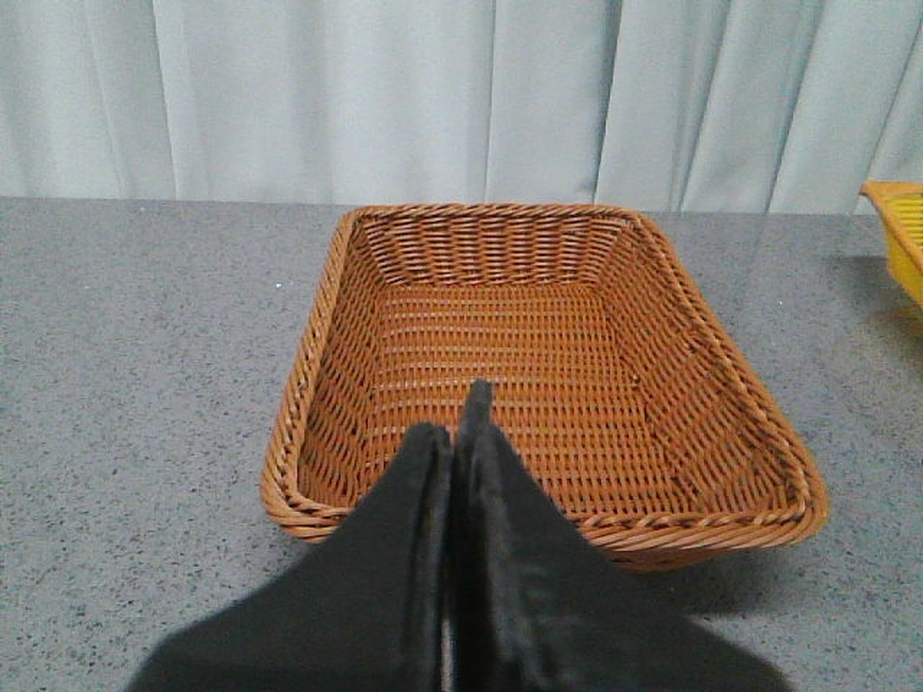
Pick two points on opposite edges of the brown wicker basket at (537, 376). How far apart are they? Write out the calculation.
Physical size ≈ 24.5 cm
Opposite edges: (296, 361), (770, 398)
Apparent size = √((770 − 296)² + (398 − 361)²) = 475 px
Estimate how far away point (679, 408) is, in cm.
40.8
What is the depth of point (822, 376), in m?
0.497
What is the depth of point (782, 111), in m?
0.717
